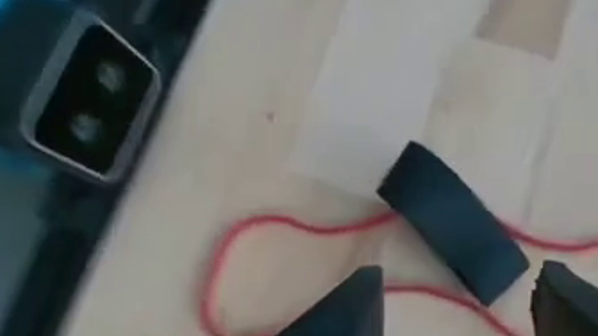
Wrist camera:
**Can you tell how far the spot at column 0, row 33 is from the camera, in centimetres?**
Approximately 18.4 centimetres.

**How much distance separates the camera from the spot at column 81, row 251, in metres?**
It's roughly 0.219 metres from the lens.

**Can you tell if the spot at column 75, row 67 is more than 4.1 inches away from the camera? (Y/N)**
Y

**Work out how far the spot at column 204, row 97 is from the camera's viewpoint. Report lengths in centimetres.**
Depth: 22.7 centimetres.

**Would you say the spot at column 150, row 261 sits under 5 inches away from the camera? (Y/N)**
N

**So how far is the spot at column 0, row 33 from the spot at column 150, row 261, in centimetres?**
That's roughly 8.3 centimetres.

